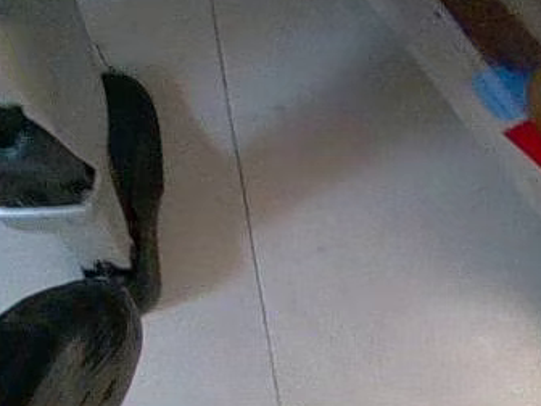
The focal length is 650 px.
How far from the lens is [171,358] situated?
648mm

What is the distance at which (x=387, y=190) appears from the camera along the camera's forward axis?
2.075 ft

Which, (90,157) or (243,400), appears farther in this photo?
(243,400)

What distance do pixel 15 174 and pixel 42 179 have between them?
1.4cm

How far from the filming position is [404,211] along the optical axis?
634mm

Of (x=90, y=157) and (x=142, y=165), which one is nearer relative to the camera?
(x=90, y=157)

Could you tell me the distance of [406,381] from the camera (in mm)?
657

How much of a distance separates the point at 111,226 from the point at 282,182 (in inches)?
7.92

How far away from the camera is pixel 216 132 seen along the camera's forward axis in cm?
62.9

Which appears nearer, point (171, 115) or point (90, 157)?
point (90, 157)

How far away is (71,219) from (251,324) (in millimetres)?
280

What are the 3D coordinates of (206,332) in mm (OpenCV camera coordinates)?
(-63, 129, 646)

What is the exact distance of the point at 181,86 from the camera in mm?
623

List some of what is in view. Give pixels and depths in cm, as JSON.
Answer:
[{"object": "tiled floor", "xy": [350, 292], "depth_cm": 64.5}]

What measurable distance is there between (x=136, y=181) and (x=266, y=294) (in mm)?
171

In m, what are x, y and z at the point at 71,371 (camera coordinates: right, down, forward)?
(-0.023, 0.020, 0.077)

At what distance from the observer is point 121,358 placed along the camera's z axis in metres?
0.09

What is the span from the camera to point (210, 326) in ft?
2.12
